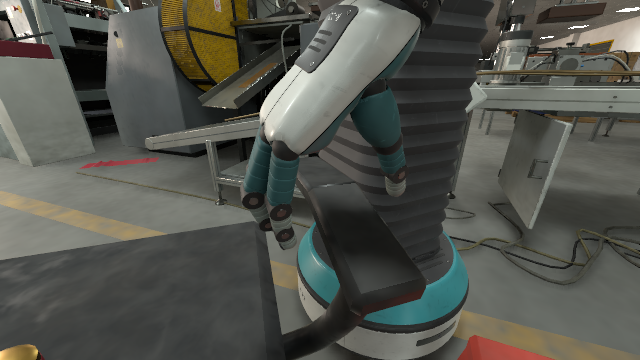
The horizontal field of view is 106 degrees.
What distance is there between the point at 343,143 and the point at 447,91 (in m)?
0.26

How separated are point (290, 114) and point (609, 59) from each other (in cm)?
221.1

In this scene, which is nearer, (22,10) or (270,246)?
(270,246)

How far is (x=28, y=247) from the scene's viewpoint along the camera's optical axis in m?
1.17

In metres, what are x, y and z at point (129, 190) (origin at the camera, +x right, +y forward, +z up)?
(-1.392, 1.766, -0.077)

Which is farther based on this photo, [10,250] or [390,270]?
[10,250]

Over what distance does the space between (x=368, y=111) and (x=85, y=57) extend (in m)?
5.25

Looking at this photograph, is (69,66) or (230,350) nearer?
(230,350)

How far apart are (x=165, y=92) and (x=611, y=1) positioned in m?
14.06

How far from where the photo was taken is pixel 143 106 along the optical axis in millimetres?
2333

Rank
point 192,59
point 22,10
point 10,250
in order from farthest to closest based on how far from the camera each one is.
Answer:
point 22,10 → point 192,59 → point 10,250

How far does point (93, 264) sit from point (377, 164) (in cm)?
55.1

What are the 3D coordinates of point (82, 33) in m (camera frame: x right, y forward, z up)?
(-3.473, 3.534, 2.142)

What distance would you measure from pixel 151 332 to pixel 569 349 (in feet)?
3.56

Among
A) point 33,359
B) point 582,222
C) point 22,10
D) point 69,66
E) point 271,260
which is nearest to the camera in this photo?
point 33,359

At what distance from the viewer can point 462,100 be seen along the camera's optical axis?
21.53 inches

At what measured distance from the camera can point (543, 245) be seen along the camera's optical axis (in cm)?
116.6

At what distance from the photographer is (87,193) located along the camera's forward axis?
172.2 centimetres

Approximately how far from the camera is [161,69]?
6.859 ft

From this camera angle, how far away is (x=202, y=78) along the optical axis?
2.06 m

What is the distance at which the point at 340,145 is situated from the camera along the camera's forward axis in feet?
2.16

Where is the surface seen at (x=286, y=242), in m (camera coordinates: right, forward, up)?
(-0.026, 0.184, -0.048)

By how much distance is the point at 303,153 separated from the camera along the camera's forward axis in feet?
0.45
